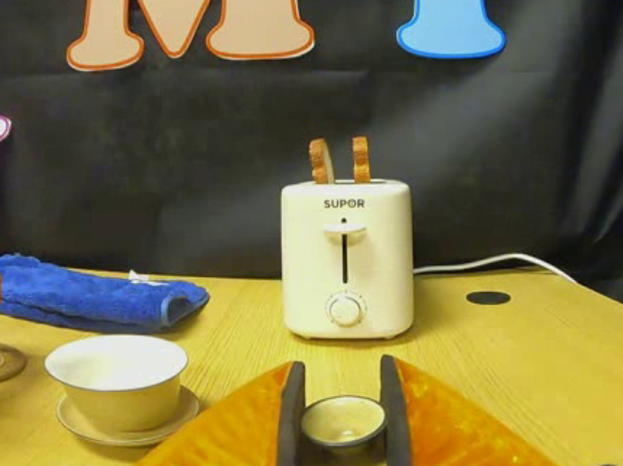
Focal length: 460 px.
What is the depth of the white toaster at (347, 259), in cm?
47.8
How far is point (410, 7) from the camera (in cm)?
71.4
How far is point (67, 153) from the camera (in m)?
0.698
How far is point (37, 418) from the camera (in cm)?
23.0
